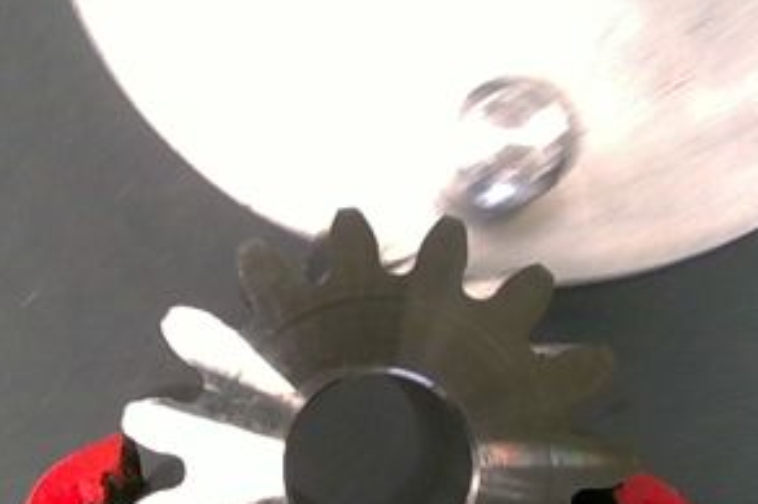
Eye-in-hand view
Question: With x increasing rightward, is the step dx from the bare carrier pin to the image centre positive?
Answer: no

Question: Which side of the bare carrier pin, right or left, should a spoon go if it must sit between the bare carrier pin and the planetary gear in the picture?
Answer: left

Question: Moving at the same steady speed straight from the camera, which could the gripper reach last, the bare carrier pin or the planetary gear?
Answer: the bare carrier pin

Question: Suppose someone stood far beyond both objects, looking straight back toward the camera. Which would be nearer to them, the planetary gear or the bare carrier pin?
Answer: the bare carrier pin

